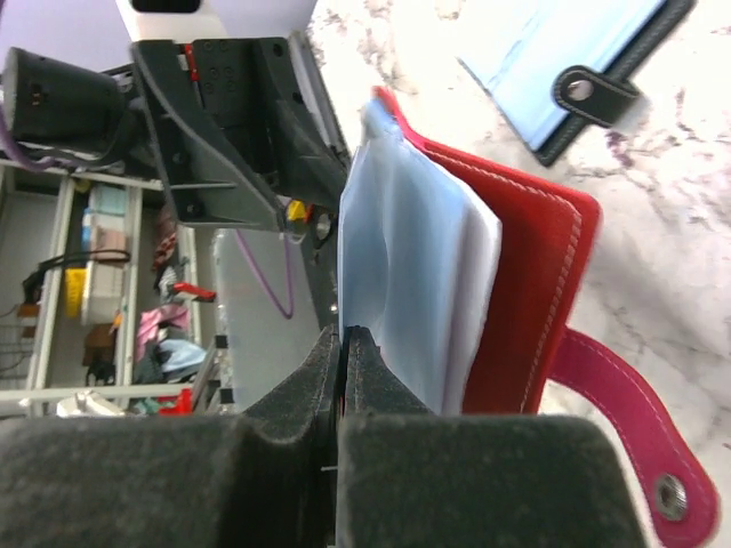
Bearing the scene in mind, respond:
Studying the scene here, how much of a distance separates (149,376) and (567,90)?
7.030ft

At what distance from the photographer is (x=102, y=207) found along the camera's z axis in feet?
8.114

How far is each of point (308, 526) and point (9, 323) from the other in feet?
8.234

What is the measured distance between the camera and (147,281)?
2.554 metres

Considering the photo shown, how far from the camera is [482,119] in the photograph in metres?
0.327

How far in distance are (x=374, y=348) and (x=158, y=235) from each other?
120.35 inches

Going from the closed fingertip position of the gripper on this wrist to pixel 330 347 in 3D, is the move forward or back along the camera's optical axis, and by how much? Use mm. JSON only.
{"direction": "back", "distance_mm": 29}

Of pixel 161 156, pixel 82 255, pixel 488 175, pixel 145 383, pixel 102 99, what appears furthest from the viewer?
pixel 82 255

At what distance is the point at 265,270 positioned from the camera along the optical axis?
72.9 cm

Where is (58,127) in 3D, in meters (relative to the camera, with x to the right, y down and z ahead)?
(-0.195, -0.094, 0.277)

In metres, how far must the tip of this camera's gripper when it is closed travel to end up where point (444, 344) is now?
0.036

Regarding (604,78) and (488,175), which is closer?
(488,175)

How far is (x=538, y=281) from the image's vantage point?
13.3cm

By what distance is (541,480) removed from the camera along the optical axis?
3.0 centimetres

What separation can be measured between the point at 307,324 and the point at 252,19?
18.69 inches

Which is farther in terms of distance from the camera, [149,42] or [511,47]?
[511,47]

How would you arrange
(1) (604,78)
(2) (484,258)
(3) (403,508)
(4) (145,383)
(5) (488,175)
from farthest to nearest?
(4) (145,383), (1) (604,78), (5) (488,175), (2) (484,258), (3) (403,508)

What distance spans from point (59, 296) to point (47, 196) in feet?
2.691

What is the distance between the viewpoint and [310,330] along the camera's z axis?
56.2 centimetres

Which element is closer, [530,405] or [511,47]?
[530,405]

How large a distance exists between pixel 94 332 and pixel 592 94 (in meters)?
2.522

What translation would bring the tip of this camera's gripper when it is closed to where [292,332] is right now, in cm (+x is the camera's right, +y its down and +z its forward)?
(-9.8, 5.6, 46.2)

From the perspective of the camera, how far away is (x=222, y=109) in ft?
0.870

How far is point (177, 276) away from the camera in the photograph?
99.11 inches

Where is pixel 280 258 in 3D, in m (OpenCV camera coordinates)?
(-0.133, -0.028, 0.671)

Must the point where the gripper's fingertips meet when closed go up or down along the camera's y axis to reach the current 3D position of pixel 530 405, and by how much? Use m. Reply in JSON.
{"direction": "down", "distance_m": 0.022}

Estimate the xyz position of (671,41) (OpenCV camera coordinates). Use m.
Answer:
(0.149, -0.116, 0.218)
